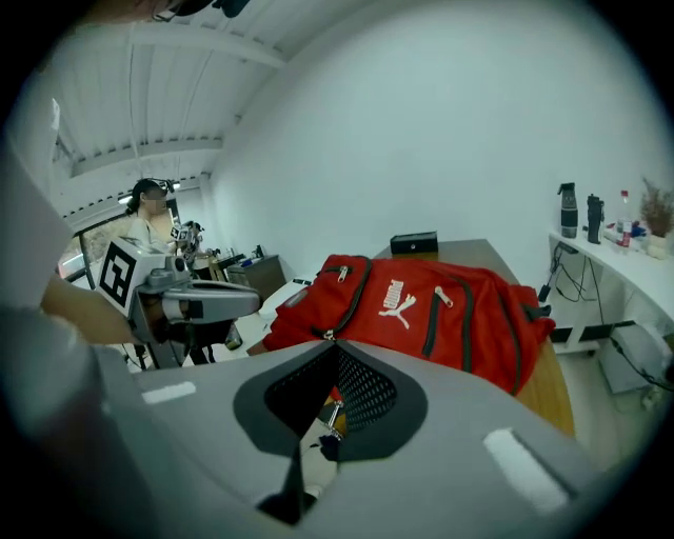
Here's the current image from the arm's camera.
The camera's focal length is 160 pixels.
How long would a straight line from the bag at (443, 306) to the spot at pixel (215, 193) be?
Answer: My estimate is 4.11 metres.
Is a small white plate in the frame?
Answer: no
